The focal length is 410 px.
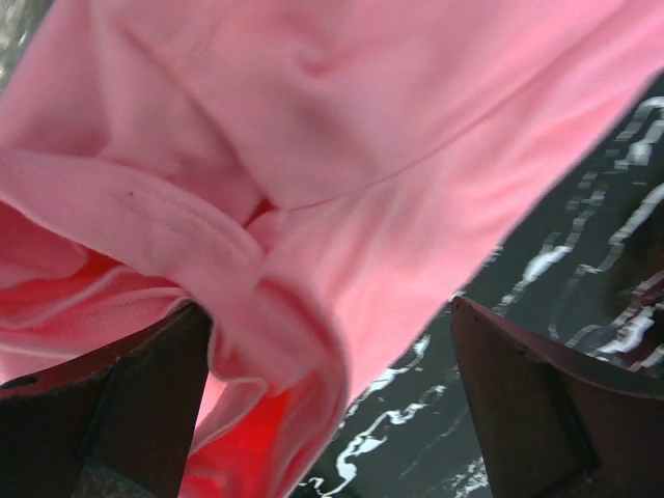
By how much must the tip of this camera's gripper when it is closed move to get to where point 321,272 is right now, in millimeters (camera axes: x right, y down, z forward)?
(-4, -12, 15)

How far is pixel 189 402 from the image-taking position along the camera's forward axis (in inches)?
4.81

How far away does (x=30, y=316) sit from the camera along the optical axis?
130mm

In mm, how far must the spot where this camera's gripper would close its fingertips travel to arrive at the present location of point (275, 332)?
23

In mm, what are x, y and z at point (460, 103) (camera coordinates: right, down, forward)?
(46, -56, 150)

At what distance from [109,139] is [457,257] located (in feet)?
0.487

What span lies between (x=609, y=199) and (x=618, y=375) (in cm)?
16.6

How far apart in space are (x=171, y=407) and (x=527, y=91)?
6.53 inches

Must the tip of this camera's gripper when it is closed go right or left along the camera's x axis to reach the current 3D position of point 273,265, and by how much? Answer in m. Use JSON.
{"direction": "left", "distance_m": 0.021}

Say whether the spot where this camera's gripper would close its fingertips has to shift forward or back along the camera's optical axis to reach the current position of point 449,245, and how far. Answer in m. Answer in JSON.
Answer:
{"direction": "forward", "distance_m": 0.037}

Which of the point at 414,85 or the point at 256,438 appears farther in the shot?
the point at 256,438

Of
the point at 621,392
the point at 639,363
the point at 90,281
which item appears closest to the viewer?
the point at 621,392

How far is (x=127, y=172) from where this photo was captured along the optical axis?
12.6 centimetres

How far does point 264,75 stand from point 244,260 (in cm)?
6.1

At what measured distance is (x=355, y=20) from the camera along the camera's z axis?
12.9cm

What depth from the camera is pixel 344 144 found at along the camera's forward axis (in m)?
0.142

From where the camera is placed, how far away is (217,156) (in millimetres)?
137

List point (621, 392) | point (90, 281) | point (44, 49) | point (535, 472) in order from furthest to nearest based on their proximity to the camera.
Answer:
point (90, 281) → point (44, 49) → point (535, 472) → point (621, 392)

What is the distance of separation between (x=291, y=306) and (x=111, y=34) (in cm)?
10.3

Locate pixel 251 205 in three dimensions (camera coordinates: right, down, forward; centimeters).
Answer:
(-3.1, -1.7, 14.9)

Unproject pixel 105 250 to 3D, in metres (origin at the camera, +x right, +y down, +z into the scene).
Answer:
(-0.071, -0.001, 0.125)

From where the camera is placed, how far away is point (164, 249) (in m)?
0.131

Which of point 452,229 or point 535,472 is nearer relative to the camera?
point 535,472

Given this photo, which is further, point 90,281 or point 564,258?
point 564,258

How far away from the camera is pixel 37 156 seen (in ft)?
0.388

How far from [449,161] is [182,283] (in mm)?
111

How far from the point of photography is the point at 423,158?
0.157 meters
